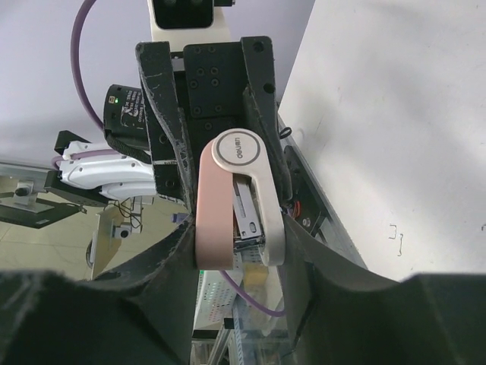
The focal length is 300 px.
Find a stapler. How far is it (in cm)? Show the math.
Pixel: (238, 213)
Edge pixels: (197, 199), (277, 199)
Size in the image = 277 - 197 = 80 px
Actual size ≈ 3.4 cm
Distance = focal length × actual size / size in the image = 300 × 3.4 / 80 = 12.8 cm
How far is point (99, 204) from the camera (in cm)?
50.4
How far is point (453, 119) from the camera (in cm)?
23.2
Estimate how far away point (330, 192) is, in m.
0.395
